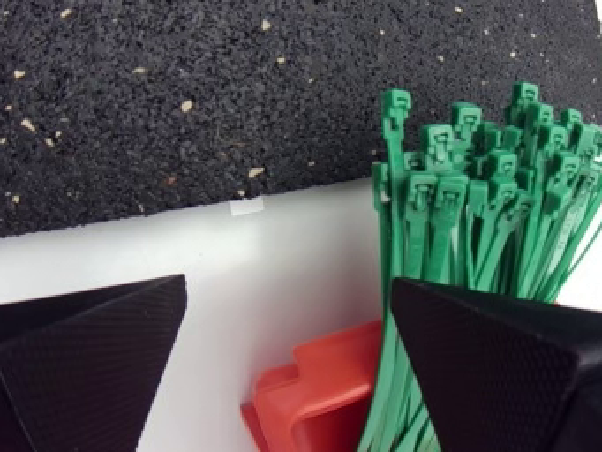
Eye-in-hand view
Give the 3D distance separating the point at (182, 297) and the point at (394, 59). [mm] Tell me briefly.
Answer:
Taking depth into account, the point at (182, 297) and the point at (394, 59) are 139 mm apart.
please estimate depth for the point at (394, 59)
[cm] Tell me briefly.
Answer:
The point at (394, 59) has a depth from the camera of 17.3 cm.
